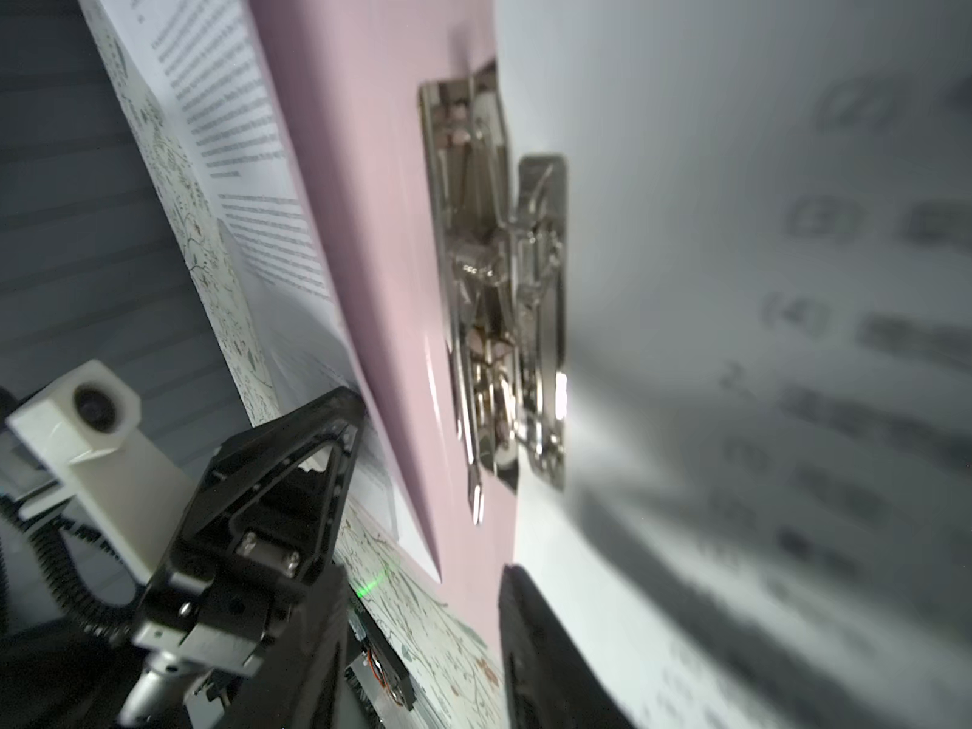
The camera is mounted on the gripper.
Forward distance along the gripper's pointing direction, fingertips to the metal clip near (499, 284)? Approx. 2.2 centimetres.
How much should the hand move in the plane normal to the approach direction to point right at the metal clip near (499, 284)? Right 1.7 centimetres and up 6.1 centimetres.
